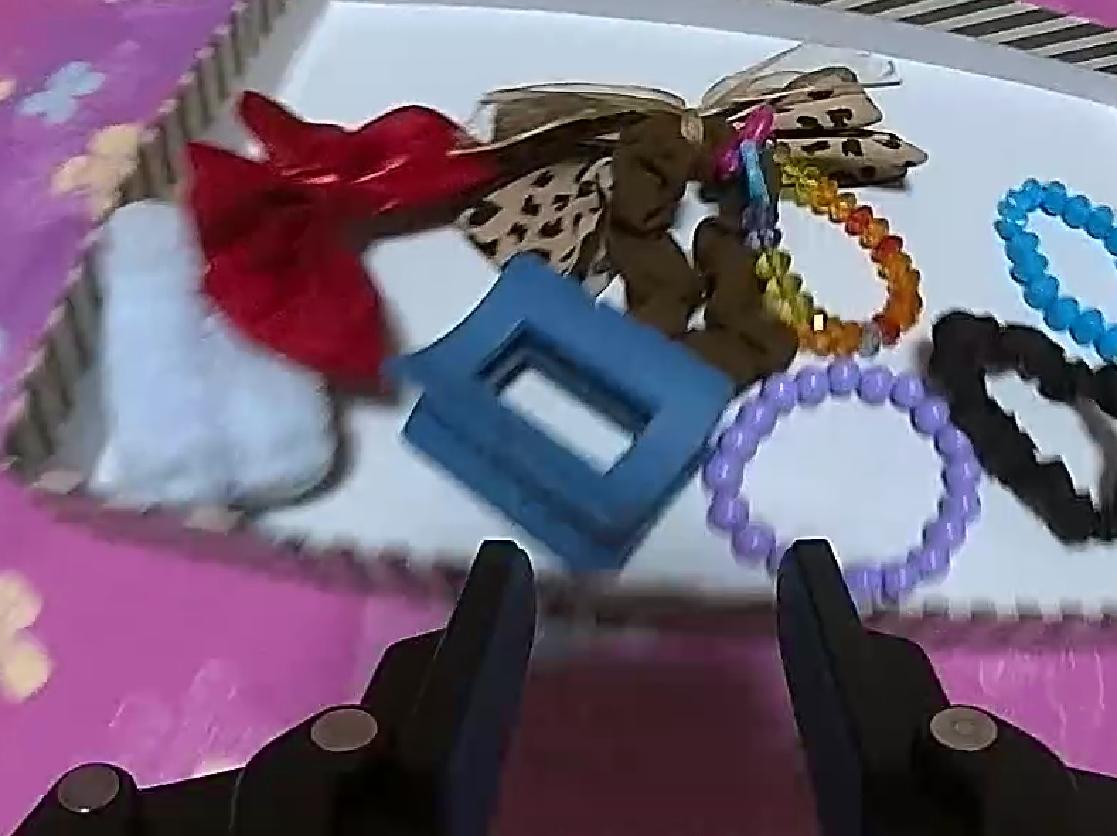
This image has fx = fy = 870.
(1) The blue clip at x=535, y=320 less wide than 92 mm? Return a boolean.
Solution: True
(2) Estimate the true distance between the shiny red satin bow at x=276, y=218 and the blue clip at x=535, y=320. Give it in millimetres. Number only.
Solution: 68
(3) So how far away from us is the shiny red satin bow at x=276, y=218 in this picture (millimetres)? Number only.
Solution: 193
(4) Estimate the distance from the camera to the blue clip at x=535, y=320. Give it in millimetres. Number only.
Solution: 200
